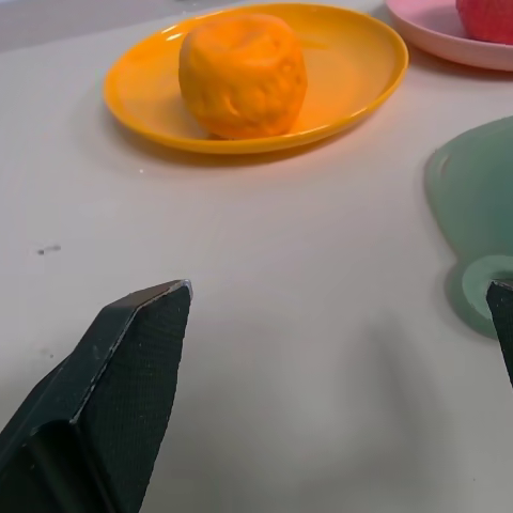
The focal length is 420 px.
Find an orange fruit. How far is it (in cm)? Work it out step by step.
Position in the image: (244, 73)
Edge pixels: (178, 79), (306, 74)
Apparent size = sqrt((306 - 178)^2 + (79 - 74)^2) = 128 px
True size ≈ 6.6 cm
Distance from the camera = focal length * true size / apparent size = 420 * 6.6 / 128 = 21.7 cm
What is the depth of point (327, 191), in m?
0.214
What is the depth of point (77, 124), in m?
0.280
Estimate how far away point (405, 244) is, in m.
0.185
